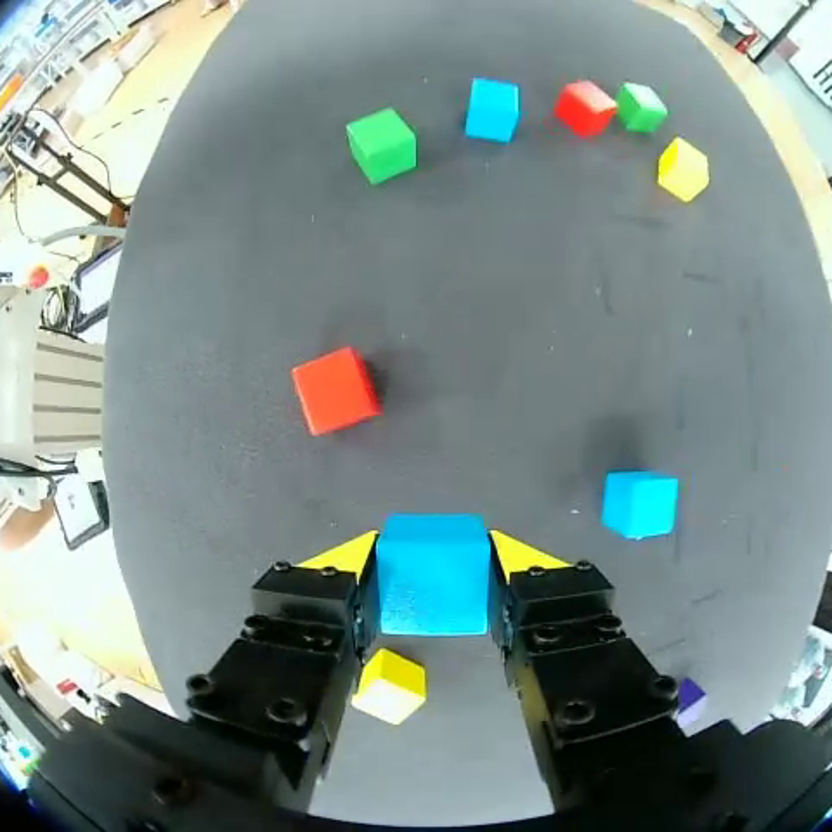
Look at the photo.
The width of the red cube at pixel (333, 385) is 3 cm.
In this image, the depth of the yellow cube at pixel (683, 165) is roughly 17 cm.
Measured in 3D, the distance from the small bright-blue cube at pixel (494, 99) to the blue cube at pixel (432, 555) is 24 cm.
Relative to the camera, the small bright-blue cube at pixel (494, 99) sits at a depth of 16 cm.
